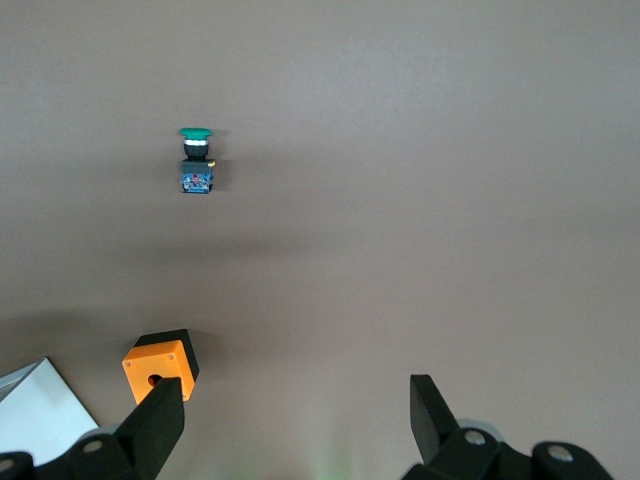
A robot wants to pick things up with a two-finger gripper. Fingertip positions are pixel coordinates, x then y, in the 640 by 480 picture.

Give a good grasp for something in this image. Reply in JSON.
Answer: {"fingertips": [[177, 158], [223, 161]]}

